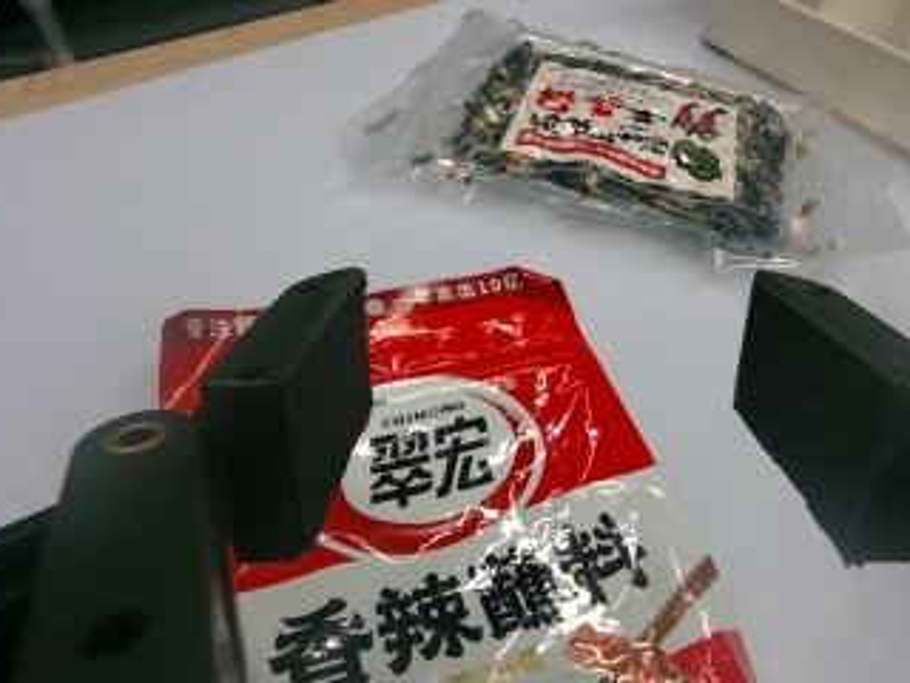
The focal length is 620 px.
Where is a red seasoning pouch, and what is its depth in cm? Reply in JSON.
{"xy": [507, 562], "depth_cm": 19.1}
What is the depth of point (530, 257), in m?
0.284
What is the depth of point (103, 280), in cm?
24.8
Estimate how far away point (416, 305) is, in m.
0.246
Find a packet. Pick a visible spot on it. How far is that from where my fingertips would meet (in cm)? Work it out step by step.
Where the fingertips would meet: pixel (544, 315), depth ≈ 10.8 cm
Packet: pixel (564, 120), depth ≈ 32.9 cm
Forward = object depth - fingertip depth = 32.9 - 10.8 = 22.1 cm
Right of the fingertips ≈ 2.0 cm
Down from the fingertips ≈ -11.3 cm
Straight-line distance = sqrt(forward^2 + right^2 + down^2) = sqrt(22.1^2 + 2.0^2 + (-11.3)^2) = 24.9 cm
